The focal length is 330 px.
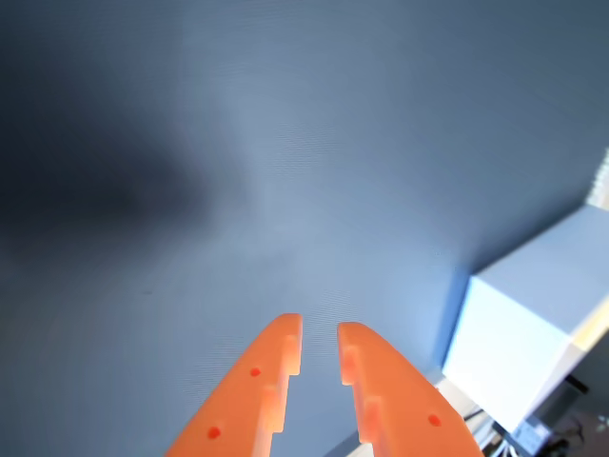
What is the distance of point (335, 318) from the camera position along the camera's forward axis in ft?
0.804

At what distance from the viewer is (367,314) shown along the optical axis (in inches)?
10.57

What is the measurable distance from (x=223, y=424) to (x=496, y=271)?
1.139ft

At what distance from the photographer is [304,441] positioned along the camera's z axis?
12.33 inches

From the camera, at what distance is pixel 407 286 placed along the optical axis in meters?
0.282

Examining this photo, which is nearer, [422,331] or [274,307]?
[274,307]

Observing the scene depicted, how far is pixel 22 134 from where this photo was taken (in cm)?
10.3

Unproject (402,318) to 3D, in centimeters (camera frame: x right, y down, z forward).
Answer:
(9.2, 7.9, 30.6)

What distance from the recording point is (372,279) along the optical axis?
0.816 feet

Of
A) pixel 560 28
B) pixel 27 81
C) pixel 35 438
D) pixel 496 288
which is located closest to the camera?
pixel 27 81

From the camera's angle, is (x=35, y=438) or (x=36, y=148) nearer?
(x=36, y=148)

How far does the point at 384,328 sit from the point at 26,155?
27.7cm

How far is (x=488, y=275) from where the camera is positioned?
0.344m

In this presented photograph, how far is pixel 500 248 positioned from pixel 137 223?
358 mm

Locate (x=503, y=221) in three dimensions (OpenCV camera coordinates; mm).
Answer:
(200, -12, 329)

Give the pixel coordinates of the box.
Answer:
[520,351]

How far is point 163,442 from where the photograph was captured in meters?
0.203

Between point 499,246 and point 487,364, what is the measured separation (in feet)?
0.453
